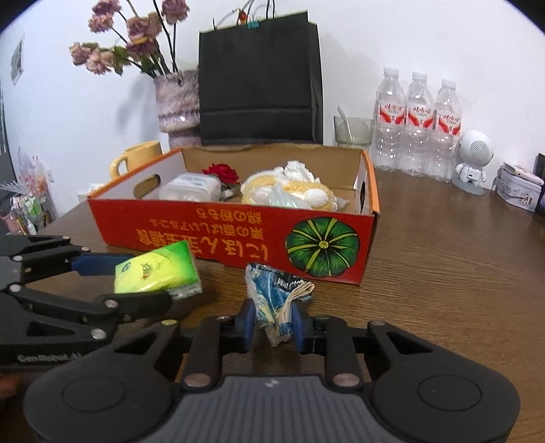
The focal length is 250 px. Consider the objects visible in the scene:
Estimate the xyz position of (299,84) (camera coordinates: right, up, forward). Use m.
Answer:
(0.048, 0.291, 0.392)

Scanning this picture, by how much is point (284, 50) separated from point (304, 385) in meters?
0.501

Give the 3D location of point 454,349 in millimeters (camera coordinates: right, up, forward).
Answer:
(140, -81, 146)

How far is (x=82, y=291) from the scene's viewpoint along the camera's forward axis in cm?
21.9

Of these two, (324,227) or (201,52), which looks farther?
(201,52)

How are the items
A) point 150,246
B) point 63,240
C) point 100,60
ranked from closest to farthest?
point 63,240 < point 150,246 < point 100,60

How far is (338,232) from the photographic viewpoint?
0.616 ft

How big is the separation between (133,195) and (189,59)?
1.551 feet

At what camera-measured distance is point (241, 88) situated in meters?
0.438

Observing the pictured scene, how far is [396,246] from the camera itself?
26.1 centimetres

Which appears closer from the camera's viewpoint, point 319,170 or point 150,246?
point 150,246

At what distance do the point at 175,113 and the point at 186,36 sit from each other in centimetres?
26.1

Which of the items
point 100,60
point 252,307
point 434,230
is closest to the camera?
point 252,307

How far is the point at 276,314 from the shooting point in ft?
0.459

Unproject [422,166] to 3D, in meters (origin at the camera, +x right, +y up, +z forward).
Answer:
(0.322, 0.170, 0.462)

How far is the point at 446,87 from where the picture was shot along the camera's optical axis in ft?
1.149

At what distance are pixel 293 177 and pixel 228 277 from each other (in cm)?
16.2

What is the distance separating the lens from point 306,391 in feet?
0.172

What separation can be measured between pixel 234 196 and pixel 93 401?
36.9cm

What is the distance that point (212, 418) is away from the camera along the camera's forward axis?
1.67 inches

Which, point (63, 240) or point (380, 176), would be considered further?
point (380, 176)

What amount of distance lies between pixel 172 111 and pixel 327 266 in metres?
0.519

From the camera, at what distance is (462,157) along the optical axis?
0.408 metres
